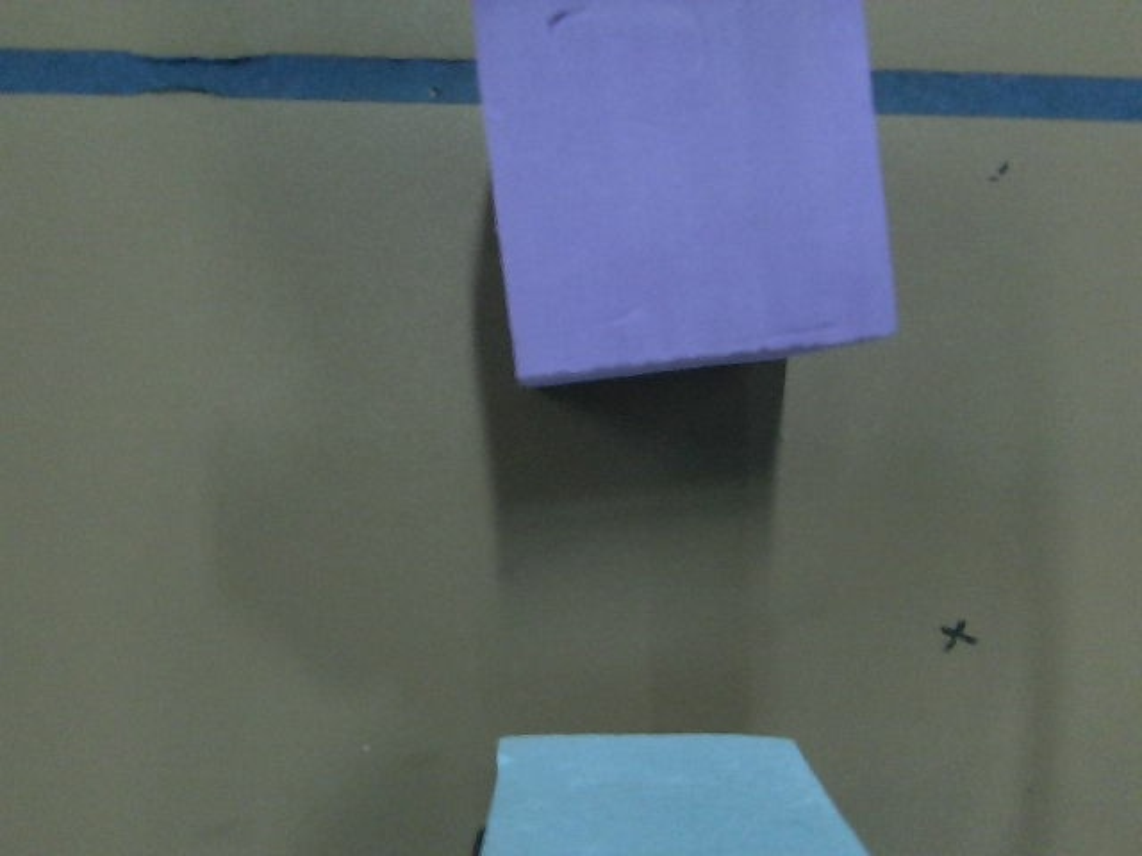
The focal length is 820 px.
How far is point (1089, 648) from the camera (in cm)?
19.1
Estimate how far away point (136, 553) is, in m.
0.18
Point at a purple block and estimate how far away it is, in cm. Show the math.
Position in the image: (684, 143)
Opposite edges: (494, 194), (877, 151)
Span in the image = √((877 − 494)² + (194 − 151)²) = 385 px
Actual span ≈ 5.9 cm
Depth = focal length × actual span ÷ span in the image = 820 × 5.9 ÷ 385 = 12.6 cm
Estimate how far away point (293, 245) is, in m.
0.18
